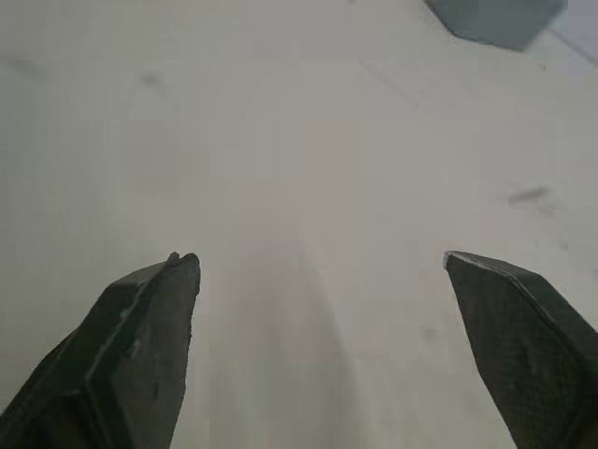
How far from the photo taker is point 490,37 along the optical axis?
0.411m

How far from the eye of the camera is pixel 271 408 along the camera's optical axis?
0.372 ft

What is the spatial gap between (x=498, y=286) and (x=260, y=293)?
0.272 ft

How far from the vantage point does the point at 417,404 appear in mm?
129

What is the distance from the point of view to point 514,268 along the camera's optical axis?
0.247ft

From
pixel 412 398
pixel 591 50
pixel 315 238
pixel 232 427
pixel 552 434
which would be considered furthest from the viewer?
pixel 591 50

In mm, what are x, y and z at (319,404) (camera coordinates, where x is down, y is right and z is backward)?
(59, 7, -120)

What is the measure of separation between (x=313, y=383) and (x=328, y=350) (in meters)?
0.014

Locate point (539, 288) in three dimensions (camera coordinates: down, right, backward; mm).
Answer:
(12, 46, -68)

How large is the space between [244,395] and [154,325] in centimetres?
5.6

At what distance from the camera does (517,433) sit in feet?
0.228

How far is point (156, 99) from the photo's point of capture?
0.557ft

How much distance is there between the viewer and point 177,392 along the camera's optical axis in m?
0.078

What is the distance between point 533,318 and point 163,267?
75mm

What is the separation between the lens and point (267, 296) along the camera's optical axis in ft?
0.446

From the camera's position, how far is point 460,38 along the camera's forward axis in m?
0.389

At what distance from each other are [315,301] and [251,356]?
3.4 cm

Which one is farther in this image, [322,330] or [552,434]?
[322,330]

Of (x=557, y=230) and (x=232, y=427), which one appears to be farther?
(x=557, y=230)

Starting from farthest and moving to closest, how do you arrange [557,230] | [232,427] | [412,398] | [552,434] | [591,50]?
[591,50], [557,230], [412,398], [232,427], [552,434]

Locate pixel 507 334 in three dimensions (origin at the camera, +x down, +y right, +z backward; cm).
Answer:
(2.2, 4.2, -7.3)

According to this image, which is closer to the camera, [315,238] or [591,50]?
[315,238]
